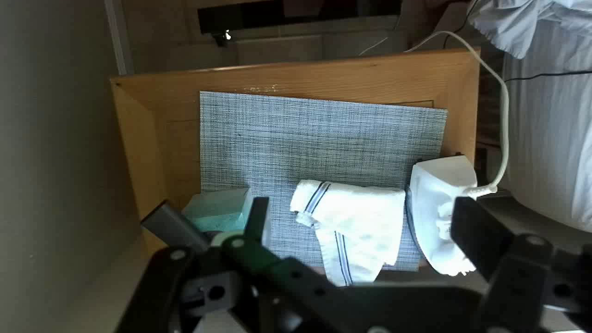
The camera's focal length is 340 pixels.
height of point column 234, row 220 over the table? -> Its height is 13.4 centimeters.
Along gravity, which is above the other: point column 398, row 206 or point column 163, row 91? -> Point column 398, row 206 is higher.
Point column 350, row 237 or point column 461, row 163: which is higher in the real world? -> It's point column 461, row 163.
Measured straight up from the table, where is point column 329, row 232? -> Its height is 2.0 centimeters.
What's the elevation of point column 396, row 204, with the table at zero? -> Its height is 4.3 centimeters.
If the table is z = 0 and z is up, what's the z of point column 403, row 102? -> Its height is 0.0 centimeters.
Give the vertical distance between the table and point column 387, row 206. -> It's 4.3 centimeters up.
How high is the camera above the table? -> It's 61.8 centimeters up.
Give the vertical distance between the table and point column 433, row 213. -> Its height is 5.6 centimeters.
